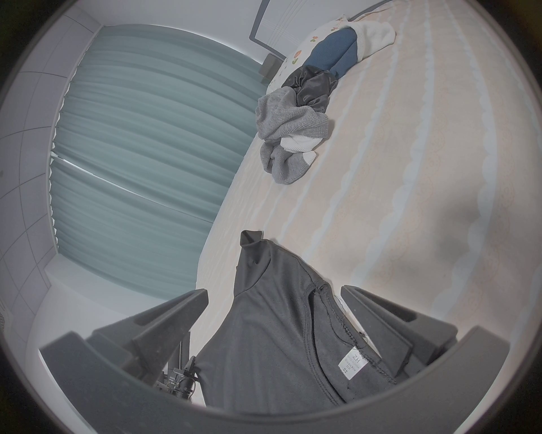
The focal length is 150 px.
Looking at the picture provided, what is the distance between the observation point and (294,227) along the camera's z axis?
24.2 cm

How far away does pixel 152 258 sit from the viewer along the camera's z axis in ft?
4.931

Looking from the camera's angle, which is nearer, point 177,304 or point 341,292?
point 177,304

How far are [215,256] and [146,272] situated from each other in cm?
174.5

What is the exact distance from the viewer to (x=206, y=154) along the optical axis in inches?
49.73

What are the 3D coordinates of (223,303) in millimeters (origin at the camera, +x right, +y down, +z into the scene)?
(-144, 263, 390)

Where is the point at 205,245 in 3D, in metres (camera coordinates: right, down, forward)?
(-0.606, 0.265, 1.271)

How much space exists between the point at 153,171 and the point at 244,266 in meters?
1.495

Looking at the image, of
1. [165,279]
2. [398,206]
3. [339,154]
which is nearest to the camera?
[398,206]

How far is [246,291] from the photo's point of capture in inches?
10.86

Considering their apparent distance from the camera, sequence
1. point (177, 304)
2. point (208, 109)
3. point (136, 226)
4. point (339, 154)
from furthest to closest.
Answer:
point (136, 226), point (208, 109), point (339, 154), point (177, 304)

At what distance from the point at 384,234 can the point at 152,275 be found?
242.8 cm

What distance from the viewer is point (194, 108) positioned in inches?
41.27

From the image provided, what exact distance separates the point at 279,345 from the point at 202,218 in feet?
5.076

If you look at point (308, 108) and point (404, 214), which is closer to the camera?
point (404, 214)

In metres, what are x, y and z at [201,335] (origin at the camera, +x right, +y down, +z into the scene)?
(-0.310, 0.526, 0.500)

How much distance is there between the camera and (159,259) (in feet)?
5.051

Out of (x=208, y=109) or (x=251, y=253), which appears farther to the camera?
(x=208, y=109)

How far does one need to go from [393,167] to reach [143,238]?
81.94 inches

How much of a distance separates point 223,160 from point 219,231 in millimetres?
817

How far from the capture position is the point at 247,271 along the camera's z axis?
0.291 metres

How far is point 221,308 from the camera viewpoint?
1.285 feet

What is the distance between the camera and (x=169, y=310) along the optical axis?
2.14 inches
